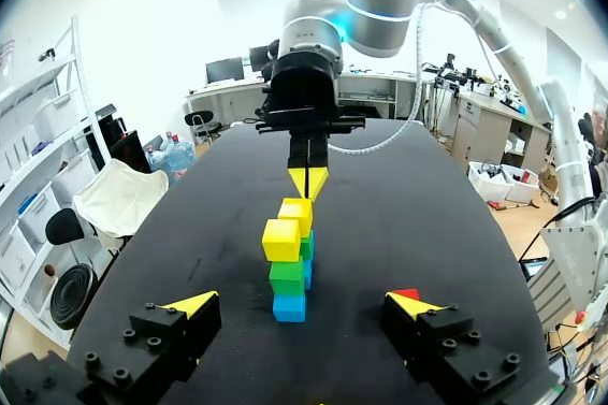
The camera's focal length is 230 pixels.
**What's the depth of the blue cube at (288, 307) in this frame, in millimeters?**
Somewhere near 210 millimeters.

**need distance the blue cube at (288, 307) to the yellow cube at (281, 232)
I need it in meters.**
~0.076 meters

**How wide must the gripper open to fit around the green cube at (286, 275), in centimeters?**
Best guess: 3.1 centimeters.

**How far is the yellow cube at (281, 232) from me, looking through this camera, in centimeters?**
21.0 centimeters or so.

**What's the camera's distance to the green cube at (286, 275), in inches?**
The green cube at (286, 275) sits about 8.2 inches away.

